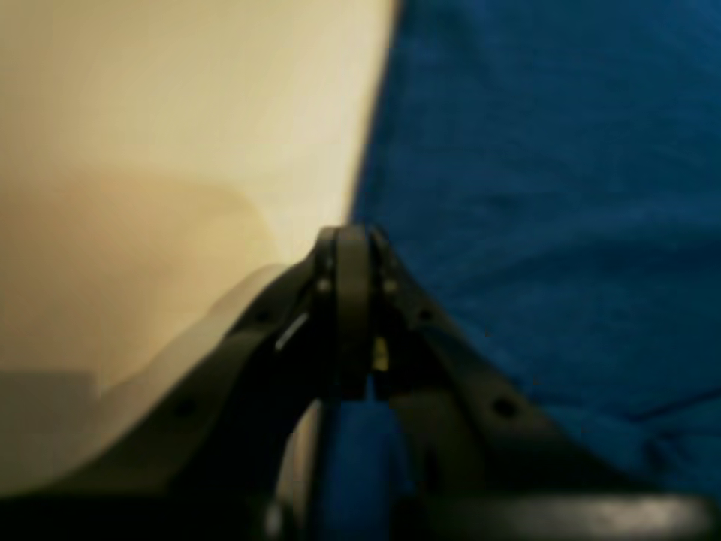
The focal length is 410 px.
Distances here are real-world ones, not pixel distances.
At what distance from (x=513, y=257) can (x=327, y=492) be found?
0.127 meters

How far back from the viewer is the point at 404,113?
0.182m

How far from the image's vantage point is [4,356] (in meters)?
0.129

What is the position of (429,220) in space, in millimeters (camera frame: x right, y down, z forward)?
(30, -22, 182)

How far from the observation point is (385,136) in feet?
0.590

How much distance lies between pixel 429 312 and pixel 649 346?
16.8 centimetres

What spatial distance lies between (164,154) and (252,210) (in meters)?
0.037

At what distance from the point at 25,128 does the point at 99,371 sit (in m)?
0.086

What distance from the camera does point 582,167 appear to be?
0.655 ft

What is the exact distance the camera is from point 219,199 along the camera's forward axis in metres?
0.150

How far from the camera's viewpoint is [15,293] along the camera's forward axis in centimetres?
13.1

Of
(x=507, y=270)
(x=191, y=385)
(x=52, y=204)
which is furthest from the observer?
(x=507, y=270)

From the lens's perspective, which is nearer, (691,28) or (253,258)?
(253,258)

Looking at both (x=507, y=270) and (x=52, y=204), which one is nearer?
(x=52, y=204)

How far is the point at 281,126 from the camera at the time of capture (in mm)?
158

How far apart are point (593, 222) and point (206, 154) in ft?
0.572

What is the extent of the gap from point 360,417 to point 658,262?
0.161 meters

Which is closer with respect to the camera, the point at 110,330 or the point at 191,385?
the point at 191,385

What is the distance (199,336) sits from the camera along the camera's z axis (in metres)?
0.144

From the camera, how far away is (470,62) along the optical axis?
0.191m

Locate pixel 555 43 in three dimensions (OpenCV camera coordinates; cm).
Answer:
(9.5, -11.1, 20.3)

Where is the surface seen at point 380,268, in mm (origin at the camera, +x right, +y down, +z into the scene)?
(5, 0, 103)

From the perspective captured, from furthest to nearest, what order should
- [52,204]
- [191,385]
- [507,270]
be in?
1. [507,270]
2. [52,204]
3. [191,385]
